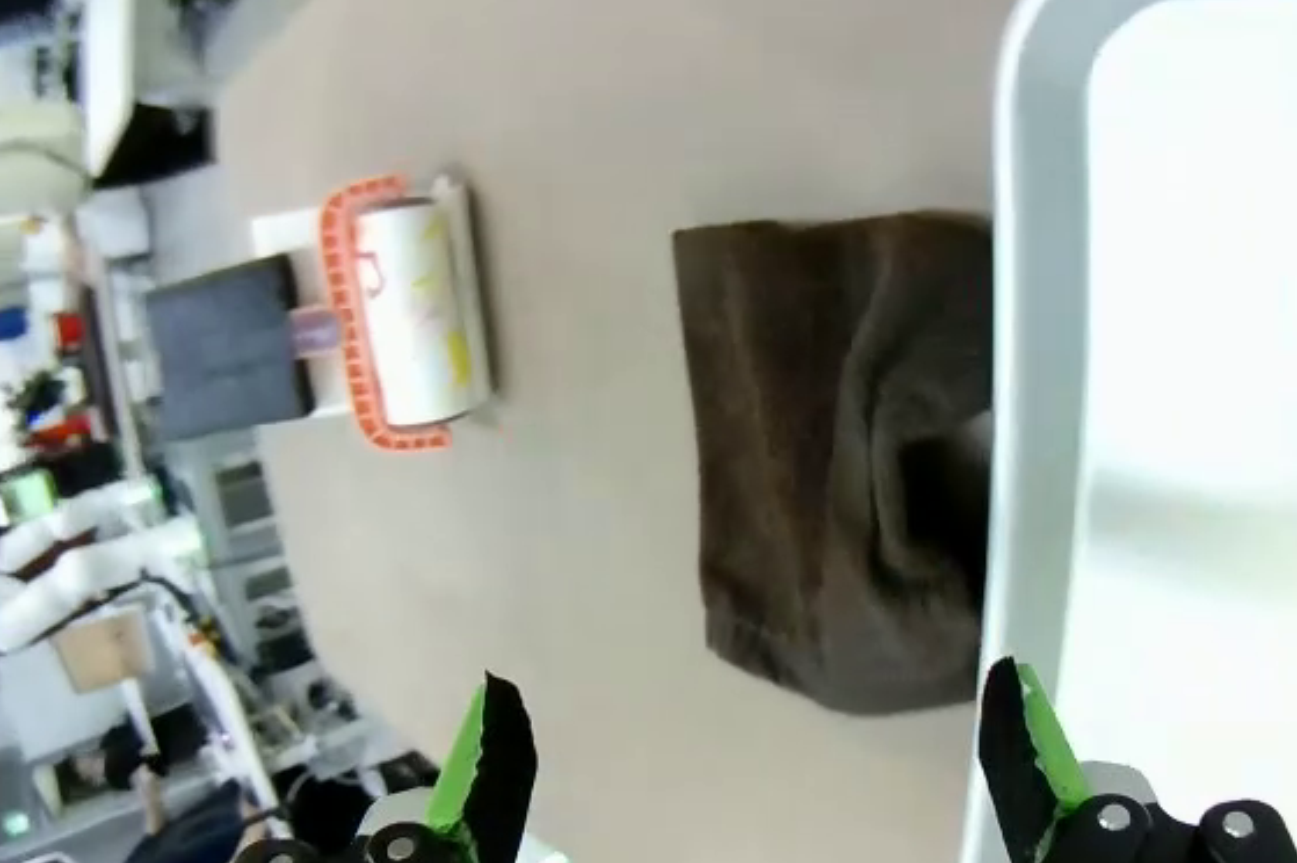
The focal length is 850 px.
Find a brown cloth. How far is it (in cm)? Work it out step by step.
Location: (838, 337)
Edges: (831, 223), (859, 712)
Size in the image = √((859 - 831)² + (712 - 223)²) = 490 px
True size ≈ 15.9 cm
Distance = focal length · true size / size in the image = 850 · 15.9 / 490 = 27.6 cm
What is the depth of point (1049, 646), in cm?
23.3
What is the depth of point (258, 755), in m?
1.90
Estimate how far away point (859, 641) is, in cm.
25.8
